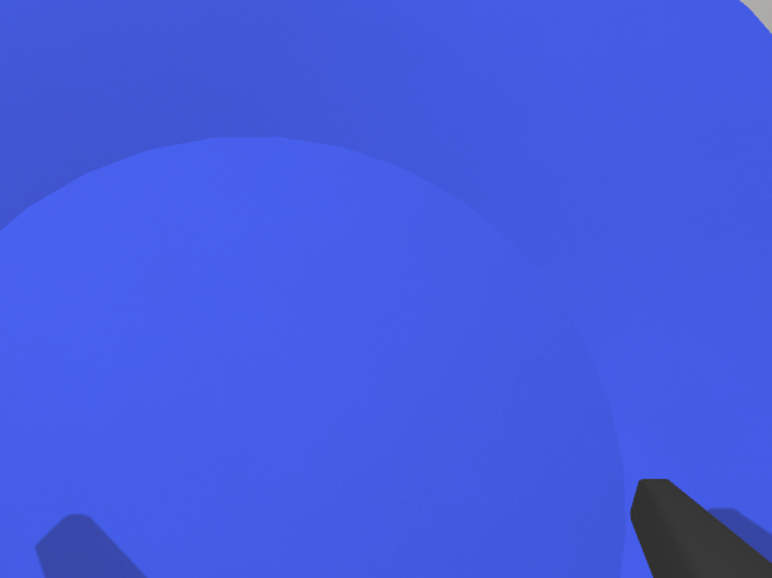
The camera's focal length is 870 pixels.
Sideways, where's the surface at <502, 499> compared to the fingertips (centimeters)? A rough figure will do. Right: 3cm
Figure out the distance from the fingertips to the surface at <271, 322>. (Unit: centimeters) A rough figure will do. 3cm
how far forward must the claw go to be level with the plate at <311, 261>
(Unit: centimeters) A rough figure will do. 3cm
quick one: wrist camera frame, up or down for the fingers to point at the plate Up
remaining end effector advance to the surface at <502, 499> (centimeters)? A rough figure will do. 1cm
